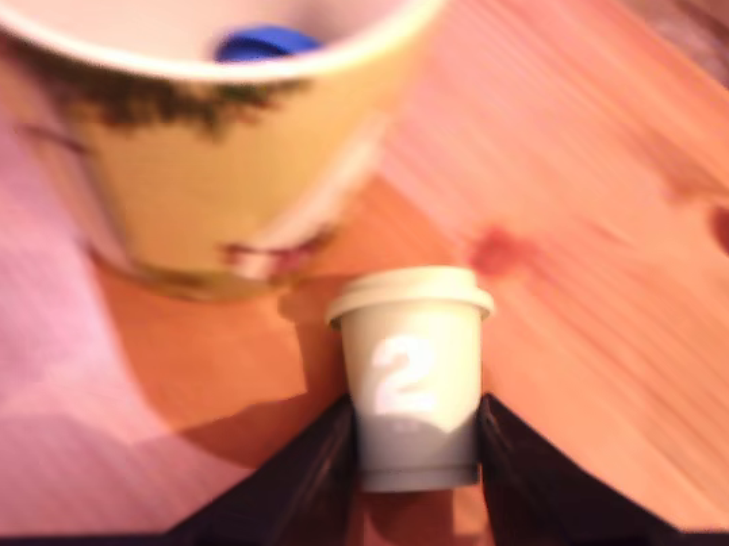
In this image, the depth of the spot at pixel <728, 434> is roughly 0.151 metres.
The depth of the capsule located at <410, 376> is 0.113 metres.
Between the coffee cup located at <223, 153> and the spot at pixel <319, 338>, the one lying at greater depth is the spot at pixel <319, 338>.
